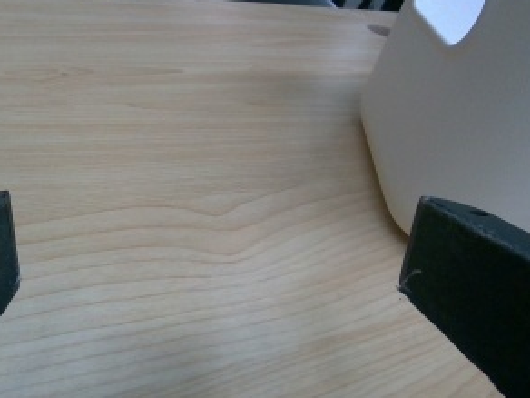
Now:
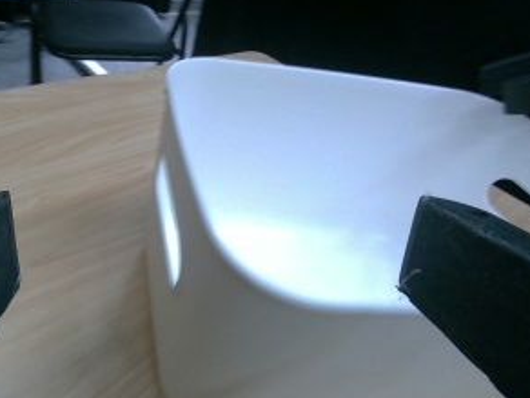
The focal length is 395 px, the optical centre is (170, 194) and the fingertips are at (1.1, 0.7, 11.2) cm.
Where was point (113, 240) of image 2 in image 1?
[320, 106]
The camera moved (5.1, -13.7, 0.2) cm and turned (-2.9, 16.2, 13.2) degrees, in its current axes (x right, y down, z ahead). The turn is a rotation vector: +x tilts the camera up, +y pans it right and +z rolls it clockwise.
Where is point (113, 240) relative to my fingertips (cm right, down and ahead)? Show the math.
Match in image 1: (320, 106)
Lens distortion: small
With the camera's turn undone = (320, 106) rotated by (2.9, -16.2, -13.2) degrees = (179, 72)
Disparity in y = 72 - 240 = -168 px
Pixels from centre = 72 - 194 = -122 px
Depth = (focal length * move down - pixels from centre * move ahead) / disparity = (395 * (-13.7) - (-122) * 0.2) / (-168) = (-5411.5 - (-24.4)) / (-168) = -5387.1 / (-168) = 32.1 cm
Right of the camera = (x - centre x) * depth / focal length = (113 - 170) * 32.1 / 395 = -4.6 cm
Down from the camera = (y - centre y) * depth / focal length = (240 - 194) * 32.1 / 395 = 3.7 cm
From the fingertips = (right, down, depth) - fingertips = (-4.6, 3.7, 32.1) - (1.1, 0.7, 11.2) = (-5.7, 3.0, 20.9) cm
Between the fingers? no
